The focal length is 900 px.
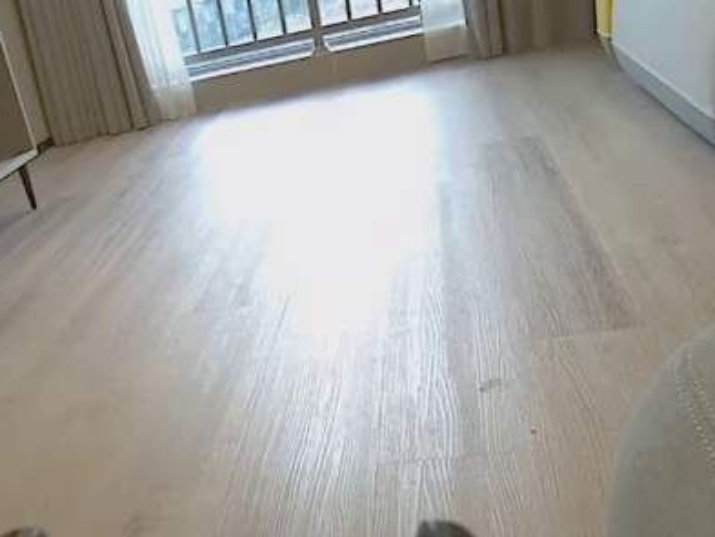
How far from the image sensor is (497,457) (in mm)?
1019

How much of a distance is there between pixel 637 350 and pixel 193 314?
757mm

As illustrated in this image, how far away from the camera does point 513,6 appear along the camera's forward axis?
342.9 centimetres

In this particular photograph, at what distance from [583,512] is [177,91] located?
9.749 ft

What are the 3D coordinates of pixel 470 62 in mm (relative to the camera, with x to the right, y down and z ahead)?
(379, -702, 3385)

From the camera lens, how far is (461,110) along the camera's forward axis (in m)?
2.683

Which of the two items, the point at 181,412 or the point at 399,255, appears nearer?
the point at 181,412

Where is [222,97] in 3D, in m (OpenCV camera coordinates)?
(-0.528, -0.652, 3.584)

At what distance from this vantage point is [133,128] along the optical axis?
3517mm

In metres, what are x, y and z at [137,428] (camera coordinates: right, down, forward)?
(-0.308, 0.225, 1.226)

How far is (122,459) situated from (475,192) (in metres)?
1.057

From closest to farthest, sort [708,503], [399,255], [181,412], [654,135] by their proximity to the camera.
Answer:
[708,503], [181,412], [399,255], [654,135]

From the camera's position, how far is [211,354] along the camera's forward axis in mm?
1414

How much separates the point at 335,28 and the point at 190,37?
0.570 meters

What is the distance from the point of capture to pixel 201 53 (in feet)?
12.066

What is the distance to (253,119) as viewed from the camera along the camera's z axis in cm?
322.4

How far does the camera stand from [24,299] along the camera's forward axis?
6.110 feet

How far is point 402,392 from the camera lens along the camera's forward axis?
3.948ft

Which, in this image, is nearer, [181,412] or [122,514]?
[122,514]

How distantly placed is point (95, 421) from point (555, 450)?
650mm

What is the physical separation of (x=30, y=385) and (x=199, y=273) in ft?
1.531

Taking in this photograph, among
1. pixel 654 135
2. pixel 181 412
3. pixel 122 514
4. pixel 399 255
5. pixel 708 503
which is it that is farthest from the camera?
pixel 654 135
